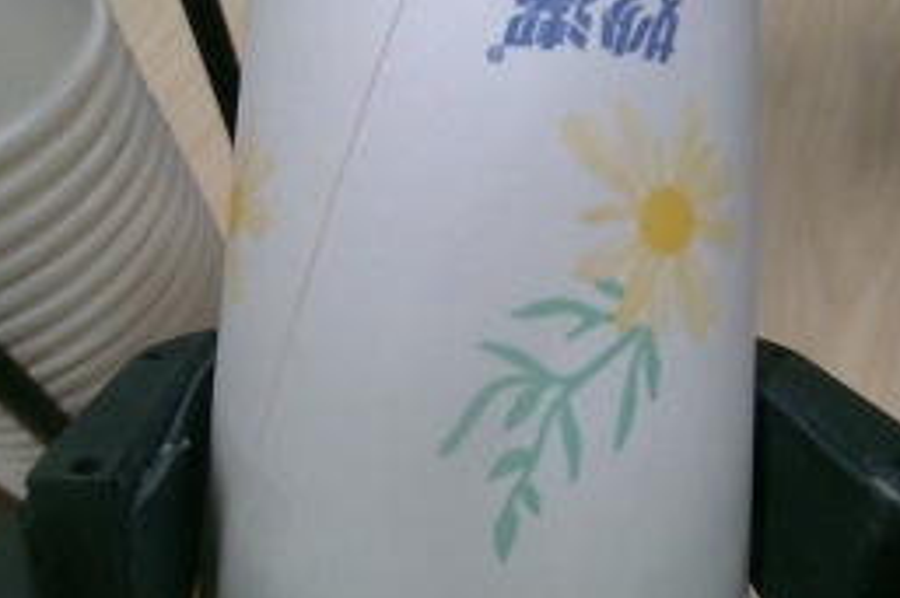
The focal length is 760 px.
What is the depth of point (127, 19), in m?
0.35
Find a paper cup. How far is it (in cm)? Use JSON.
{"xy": [474, 596], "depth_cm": 6.0}
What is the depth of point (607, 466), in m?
0.06
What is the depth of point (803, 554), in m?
0.07
